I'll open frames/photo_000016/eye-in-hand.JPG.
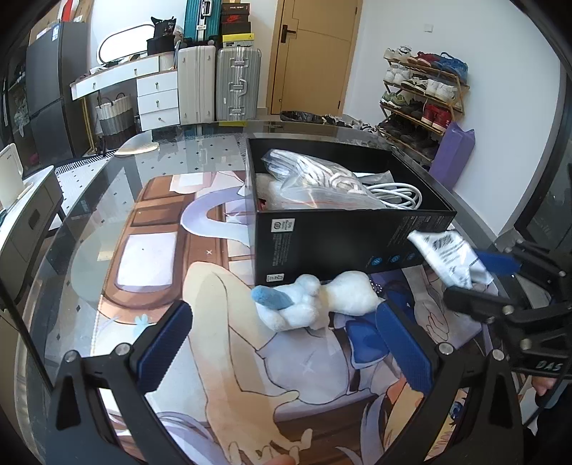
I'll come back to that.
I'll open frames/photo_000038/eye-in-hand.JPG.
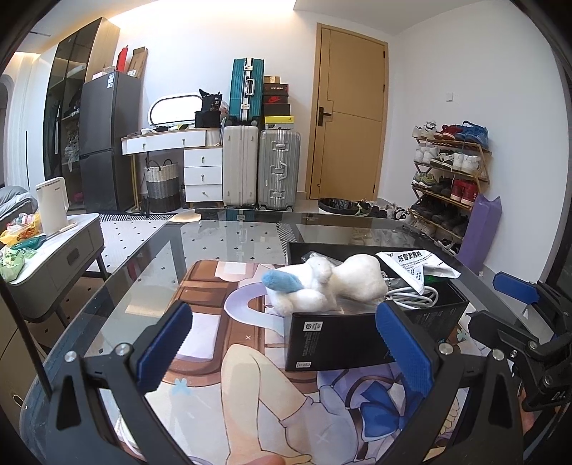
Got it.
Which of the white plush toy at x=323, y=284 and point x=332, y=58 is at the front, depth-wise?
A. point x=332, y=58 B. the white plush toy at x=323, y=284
B. the white plush toy at x=323, y=284
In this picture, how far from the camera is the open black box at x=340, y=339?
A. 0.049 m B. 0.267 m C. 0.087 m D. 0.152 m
D. 0.152 m
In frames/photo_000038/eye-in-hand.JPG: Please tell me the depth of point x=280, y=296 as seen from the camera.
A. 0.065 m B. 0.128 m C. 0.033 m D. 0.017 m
B. 0.128 m
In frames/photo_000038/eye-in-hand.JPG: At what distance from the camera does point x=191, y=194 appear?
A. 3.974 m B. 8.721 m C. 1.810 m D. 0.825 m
C. 1.810 m
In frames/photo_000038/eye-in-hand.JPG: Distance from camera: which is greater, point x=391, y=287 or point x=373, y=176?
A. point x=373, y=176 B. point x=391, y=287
A. point x=373, y=176
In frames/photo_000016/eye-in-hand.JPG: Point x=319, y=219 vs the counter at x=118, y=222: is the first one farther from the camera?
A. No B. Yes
A. No
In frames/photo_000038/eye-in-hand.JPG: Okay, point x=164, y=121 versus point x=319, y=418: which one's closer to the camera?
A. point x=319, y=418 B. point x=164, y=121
A. point x=319, y=418
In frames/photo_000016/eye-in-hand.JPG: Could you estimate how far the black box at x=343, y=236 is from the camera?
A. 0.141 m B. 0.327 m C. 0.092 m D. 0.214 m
A. 0.141 m
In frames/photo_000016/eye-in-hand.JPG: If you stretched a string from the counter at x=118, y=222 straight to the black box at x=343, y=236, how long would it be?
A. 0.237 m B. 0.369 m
A. 0.237 m
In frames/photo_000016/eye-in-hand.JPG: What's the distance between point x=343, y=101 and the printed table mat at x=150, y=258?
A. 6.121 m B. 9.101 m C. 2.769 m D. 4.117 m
C. 2.769 m
